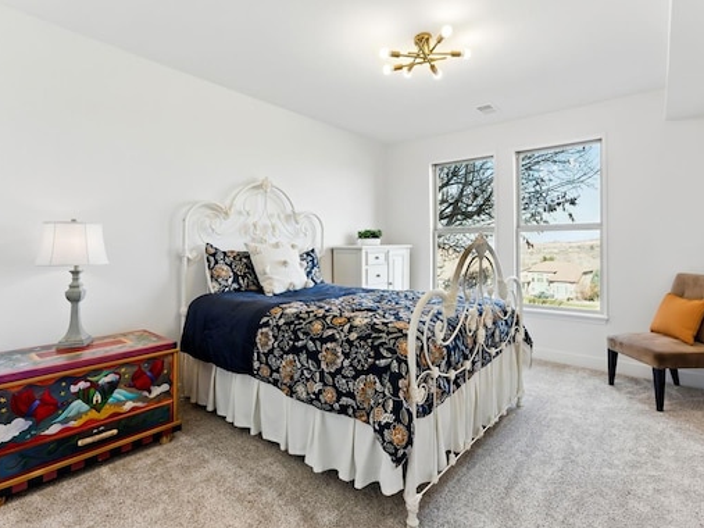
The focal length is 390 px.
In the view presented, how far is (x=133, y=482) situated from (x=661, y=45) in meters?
3.99

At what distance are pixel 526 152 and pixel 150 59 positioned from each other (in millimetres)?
3492

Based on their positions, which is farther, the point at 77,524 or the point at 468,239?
the point at 468,239

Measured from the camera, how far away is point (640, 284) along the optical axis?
3341 mm

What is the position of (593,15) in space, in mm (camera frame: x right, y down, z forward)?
(1397, -1434, 2152)

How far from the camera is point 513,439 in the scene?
2.29 metres

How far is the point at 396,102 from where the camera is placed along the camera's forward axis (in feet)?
11.7

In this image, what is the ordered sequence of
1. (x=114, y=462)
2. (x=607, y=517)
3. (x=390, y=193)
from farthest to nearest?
(x=390, y=193), (x=114, y=462), (x=607, y=517)

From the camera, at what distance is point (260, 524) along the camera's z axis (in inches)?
65.6

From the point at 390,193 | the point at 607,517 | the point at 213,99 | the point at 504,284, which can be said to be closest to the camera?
the point at 607,517

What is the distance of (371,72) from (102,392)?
2.72 meters

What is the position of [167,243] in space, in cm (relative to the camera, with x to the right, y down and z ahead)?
(-137, -16, 299)

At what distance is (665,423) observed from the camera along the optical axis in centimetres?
244

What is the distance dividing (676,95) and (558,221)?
145 cm

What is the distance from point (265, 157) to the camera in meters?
3.66

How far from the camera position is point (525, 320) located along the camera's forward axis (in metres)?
4.02

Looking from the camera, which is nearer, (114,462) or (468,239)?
(114,462)

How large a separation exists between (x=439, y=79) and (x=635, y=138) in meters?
1.84

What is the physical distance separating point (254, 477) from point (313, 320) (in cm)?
81

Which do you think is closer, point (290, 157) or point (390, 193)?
point (290, 157)

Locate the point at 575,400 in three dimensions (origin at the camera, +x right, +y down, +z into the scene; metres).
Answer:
(1.64, 1.00, 2.83)

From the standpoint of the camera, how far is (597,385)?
10.2ft

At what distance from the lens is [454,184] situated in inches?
181
